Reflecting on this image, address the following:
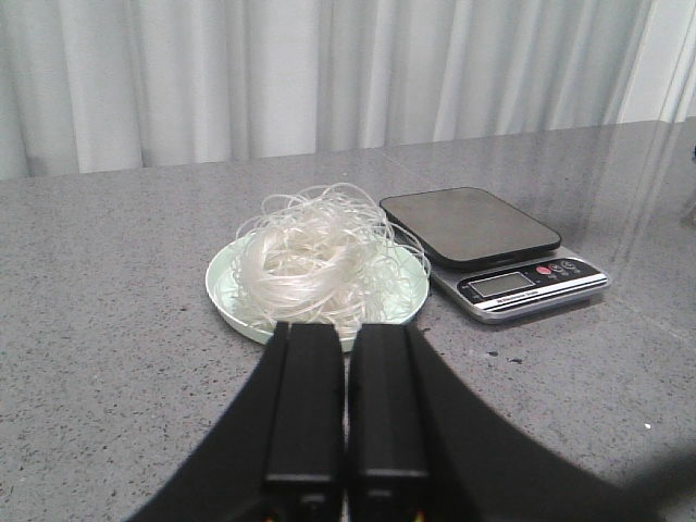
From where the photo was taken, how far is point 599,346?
405mm

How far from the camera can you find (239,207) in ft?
2.02

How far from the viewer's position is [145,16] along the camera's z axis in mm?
651

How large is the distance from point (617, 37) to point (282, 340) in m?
1.09

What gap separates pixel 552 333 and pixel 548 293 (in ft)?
0.11

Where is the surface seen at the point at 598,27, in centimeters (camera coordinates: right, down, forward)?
(44.6, -37.3, 96.1)

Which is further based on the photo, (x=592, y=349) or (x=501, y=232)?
(x=501, y=232)

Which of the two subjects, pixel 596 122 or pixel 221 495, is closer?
pixel 221 495

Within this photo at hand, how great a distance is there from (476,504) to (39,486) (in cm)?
29.6

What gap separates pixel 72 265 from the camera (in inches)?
18.85

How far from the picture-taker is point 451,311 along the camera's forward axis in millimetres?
435

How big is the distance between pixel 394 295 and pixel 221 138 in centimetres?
41.2

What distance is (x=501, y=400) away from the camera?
0.35 meters

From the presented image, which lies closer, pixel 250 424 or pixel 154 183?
pixel 250 424

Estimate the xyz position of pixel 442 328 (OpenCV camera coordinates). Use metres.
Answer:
(0.072, 0.071, 0.414)

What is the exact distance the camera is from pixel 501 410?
1.126 ft

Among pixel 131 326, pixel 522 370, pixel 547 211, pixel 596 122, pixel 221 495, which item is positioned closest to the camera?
pixel 221 495

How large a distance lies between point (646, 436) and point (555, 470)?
318mm

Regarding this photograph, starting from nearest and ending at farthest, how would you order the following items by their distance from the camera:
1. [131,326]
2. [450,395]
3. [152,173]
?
[450,395] → [131,326] → [152,173]

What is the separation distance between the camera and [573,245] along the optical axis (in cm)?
55.9

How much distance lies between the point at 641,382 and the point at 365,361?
1.136 feet

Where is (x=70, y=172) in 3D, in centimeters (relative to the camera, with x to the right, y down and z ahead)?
(-35.6, -8.2, 68.6)

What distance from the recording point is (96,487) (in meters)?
0.28
